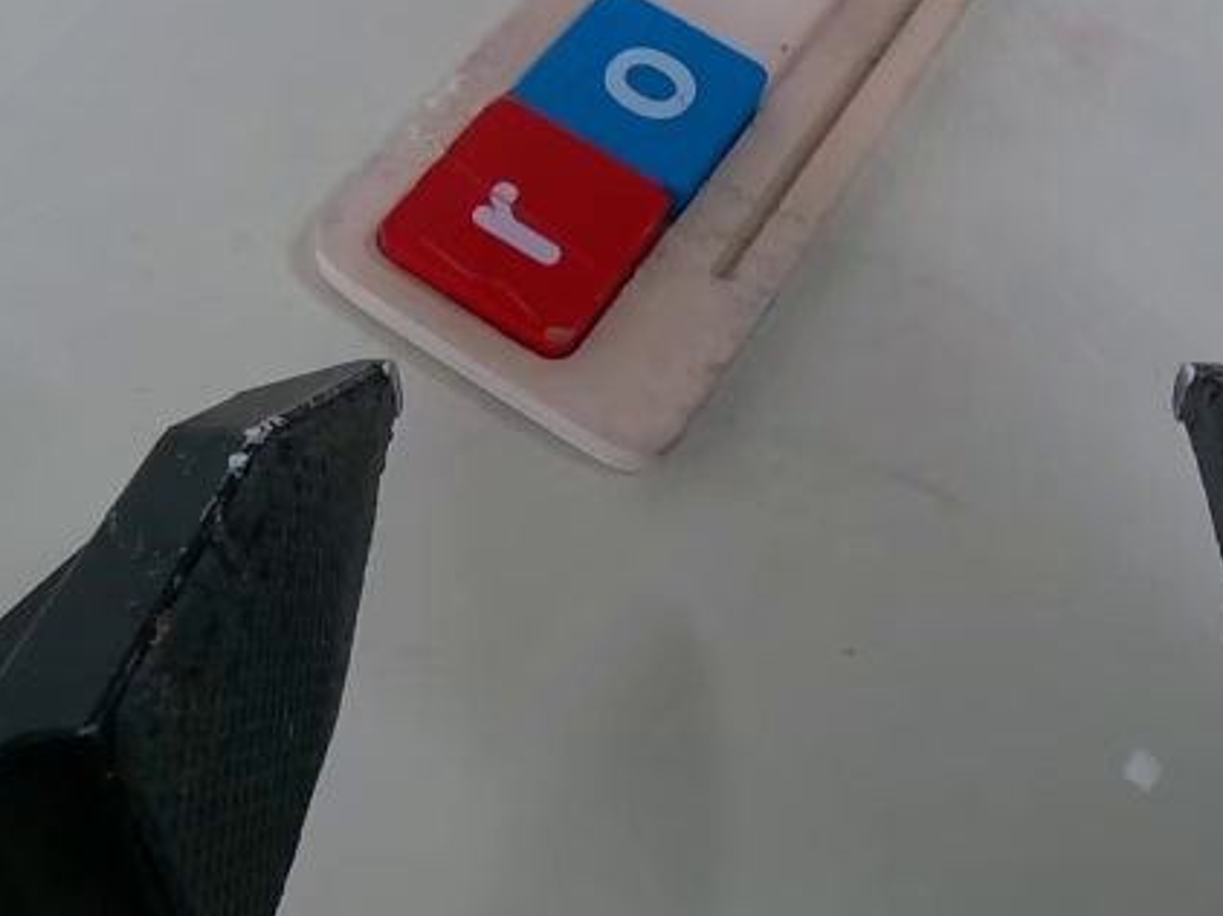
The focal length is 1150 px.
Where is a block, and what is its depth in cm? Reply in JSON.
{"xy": [528, 227], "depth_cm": 16.0}
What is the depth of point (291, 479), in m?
0.078
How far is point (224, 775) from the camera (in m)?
0.068
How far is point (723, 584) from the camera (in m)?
0.149
